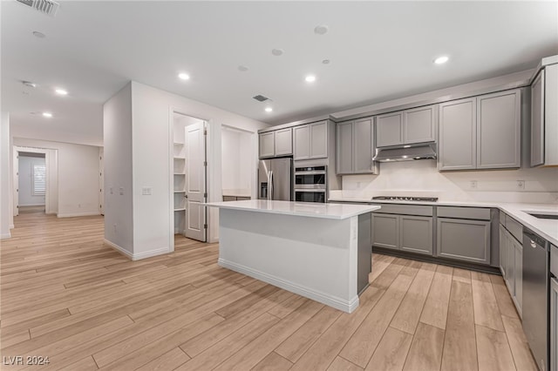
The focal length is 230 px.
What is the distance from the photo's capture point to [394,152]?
12.8 ft

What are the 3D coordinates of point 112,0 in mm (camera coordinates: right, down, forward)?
(-1409, -1571, 1933)

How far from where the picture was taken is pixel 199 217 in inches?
188

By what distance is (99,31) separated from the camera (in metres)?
2.33

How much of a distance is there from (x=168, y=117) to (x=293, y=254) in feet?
10.3

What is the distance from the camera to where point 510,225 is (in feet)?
7.48

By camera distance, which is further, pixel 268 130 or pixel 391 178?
pixel 268 130

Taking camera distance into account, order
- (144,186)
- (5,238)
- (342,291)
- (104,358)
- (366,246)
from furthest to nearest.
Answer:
(5,238) > (144,186) > (366,246) > (342,291) > (104,358)

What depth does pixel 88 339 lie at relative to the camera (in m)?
1.69

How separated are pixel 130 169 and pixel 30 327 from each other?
2.20 metres

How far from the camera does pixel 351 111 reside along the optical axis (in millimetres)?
4684

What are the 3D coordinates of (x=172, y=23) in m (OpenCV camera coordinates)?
(-1.04, -1.58, 2.22)

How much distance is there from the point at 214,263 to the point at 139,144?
218 centimetres

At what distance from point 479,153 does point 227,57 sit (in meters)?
3.66

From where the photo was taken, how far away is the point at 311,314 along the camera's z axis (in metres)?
2.02

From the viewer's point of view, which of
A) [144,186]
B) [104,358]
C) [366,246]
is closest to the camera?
[104,358]

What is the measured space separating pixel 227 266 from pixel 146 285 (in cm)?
97

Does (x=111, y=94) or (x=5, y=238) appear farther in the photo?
(x=5, y=238)

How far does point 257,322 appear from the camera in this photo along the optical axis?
6.24ft

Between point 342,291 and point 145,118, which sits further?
point 145,118

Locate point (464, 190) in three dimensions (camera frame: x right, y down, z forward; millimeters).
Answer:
(2892, 75, 3557)

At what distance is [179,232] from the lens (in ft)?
18.2

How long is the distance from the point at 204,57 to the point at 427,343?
3591mm
